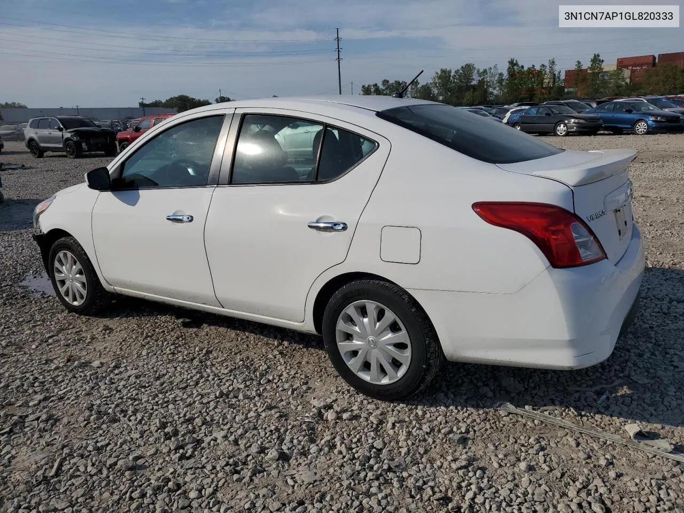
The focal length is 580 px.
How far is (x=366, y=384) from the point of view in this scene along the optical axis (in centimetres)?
333

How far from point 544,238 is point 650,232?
193 inches

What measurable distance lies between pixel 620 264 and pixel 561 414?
34.1 inches

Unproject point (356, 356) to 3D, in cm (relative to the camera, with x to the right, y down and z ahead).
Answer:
(8, 58, 336)

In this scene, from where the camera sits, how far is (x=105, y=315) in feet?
16.2

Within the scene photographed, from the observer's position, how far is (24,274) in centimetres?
623

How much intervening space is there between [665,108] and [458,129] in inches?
1042

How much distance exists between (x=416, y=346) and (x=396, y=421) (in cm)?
44

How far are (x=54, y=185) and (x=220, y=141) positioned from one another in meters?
12.3

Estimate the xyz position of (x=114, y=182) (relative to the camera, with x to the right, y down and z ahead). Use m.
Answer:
(-1.73, -0.56, 4.40)

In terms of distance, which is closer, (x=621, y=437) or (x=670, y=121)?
(x=621, y=437)

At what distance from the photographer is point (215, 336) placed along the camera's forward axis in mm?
4402

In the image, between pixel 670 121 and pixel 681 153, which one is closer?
pixel 681 153

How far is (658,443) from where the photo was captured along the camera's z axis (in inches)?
111

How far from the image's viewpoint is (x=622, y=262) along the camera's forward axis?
3.04 m

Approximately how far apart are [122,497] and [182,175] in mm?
2178

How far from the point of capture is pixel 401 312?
306cm

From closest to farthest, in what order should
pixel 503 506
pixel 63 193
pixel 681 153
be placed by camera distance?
pixel 503 506 → pixel 63 193 → pixel 681 153

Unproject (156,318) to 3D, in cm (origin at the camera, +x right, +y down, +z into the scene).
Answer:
(-155, 52, 482)

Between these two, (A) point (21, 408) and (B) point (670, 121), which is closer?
(A) point (21, 408)

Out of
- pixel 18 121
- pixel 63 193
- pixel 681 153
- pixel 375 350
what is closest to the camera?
pixel 375 350

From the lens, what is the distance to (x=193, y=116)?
13.4 feet

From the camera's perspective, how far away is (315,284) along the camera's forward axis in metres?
3.36
